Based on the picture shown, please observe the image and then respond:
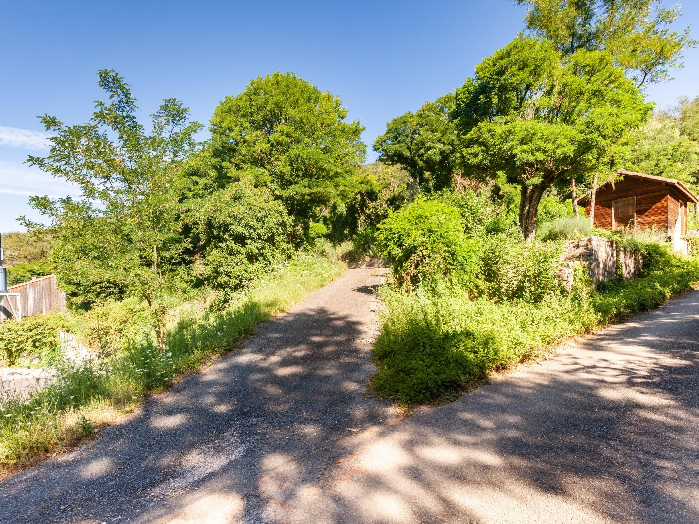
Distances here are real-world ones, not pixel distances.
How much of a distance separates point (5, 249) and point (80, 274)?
28891mm

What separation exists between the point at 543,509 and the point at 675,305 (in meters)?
9.38

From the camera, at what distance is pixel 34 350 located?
997 centimetres

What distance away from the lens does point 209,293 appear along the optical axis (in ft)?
42.7

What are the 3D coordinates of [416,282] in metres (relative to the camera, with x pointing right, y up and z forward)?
(1.66, -0.51, 8.26)

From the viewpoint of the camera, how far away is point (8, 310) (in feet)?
47.4

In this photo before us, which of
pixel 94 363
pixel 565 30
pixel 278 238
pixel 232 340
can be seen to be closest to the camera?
pixel 94 363

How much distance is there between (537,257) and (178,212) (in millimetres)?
7954

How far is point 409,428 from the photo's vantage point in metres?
3.38

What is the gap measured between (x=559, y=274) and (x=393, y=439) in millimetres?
6512

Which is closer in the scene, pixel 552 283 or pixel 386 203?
pixel 552 283

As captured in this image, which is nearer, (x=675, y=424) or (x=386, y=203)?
(x=675, y=424)

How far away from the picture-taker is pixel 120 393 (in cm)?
453

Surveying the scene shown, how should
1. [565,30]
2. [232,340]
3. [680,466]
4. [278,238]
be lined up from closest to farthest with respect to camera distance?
[680,466]
[232,340]
[278,238]
[565,30]

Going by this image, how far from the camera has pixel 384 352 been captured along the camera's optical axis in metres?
5.48

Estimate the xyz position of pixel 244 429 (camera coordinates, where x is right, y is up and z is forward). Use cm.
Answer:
(-120, -193, 385)

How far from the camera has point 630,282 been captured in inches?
410

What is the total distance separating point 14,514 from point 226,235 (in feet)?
36.3

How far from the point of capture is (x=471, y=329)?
536 cm

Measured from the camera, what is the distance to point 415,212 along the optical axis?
8306 mm

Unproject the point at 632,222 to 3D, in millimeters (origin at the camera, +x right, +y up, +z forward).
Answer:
(17826, 2459, 20826)

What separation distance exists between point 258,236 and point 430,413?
11438 millimetres

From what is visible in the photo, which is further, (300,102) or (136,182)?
(300,102)
